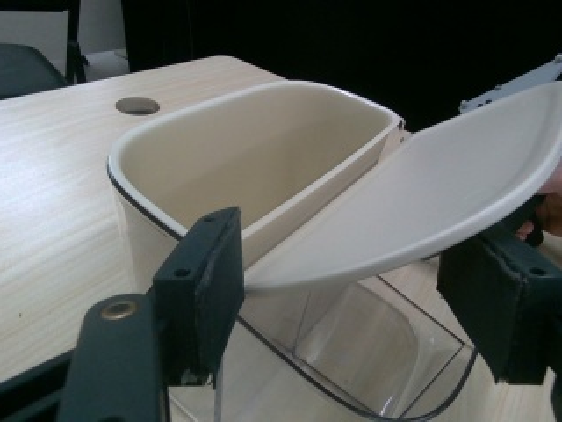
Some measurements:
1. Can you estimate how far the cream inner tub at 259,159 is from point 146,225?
11.5 cm.
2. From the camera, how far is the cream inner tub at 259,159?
23.3 cm.
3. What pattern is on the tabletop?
Light wood grain
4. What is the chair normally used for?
It is normally used for sitting on.
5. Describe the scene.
An open cream container with a clear outer section stands on a light wooden table, its lid tilted out to one side. Dark gripper fingers reach in from the bottom of the view. Part of a dark chair shows at the upper left, and a hand is partly visible at the right edge.
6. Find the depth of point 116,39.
174.5 cm.
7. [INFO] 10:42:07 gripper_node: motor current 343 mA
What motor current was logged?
343 mA
